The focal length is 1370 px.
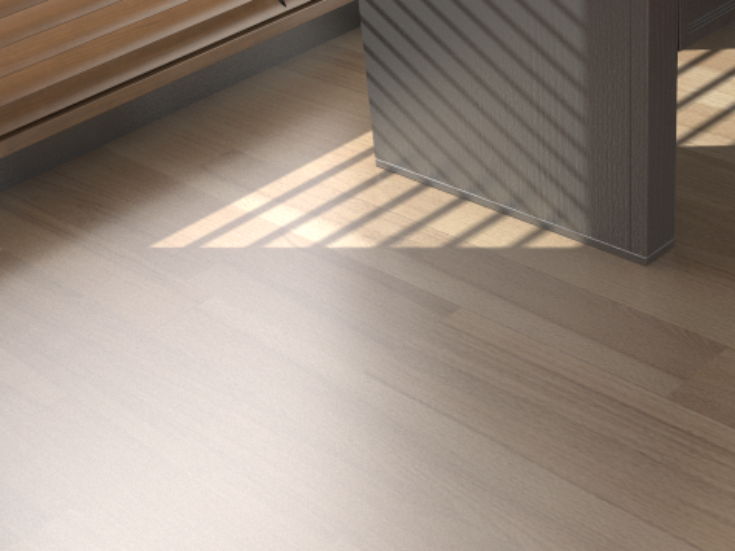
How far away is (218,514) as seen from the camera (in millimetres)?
1171

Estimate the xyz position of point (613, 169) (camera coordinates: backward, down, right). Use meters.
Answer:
(-1.41, -0.11, 0.25)

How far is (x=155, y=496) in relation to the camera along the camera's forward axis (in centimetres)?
120

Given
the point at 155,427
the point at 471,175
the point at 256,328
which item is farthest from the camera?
the point at 471,175

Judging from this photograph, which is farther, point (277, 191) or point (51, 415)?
point (277, 191)

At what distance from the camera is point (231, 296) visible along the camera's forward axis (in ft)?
4.82

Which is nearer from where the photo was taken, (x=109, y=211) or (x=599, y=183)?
(x=599, y=183)

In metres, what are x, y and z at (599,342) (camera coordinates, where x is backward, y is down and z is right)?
(-1.33, 0.06, 0.22)

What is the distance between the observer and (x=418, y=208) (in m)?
1.60

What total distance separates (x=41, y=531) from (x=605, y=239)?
2.16 ft

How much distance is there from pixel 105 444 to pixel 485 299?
415 mm

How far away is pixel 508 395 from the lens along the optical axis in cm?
128

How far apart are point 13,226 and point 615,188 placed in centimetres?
72

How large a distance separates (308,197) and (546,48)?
374mm

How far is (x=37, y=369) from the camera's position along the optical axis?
1.39 meters

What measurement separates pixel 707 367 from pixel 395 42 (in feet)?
1.75

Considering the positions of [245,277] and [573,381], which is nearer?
[573,381]

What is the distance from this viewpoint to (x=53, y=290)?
4.98 feet

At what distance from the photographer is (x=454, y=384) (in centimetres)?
130

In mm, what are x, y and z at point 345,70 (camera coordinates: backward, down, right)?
(-1961, -294, -31)

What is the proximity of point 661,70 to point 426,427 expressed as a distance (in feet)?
1.38

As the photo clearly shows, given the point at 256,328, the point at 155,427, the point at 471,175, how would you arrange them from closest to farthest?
the point at 155,427
the point at 256,328
the point at 471,175

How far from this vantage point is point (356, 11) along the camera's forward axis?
2085 millimetres
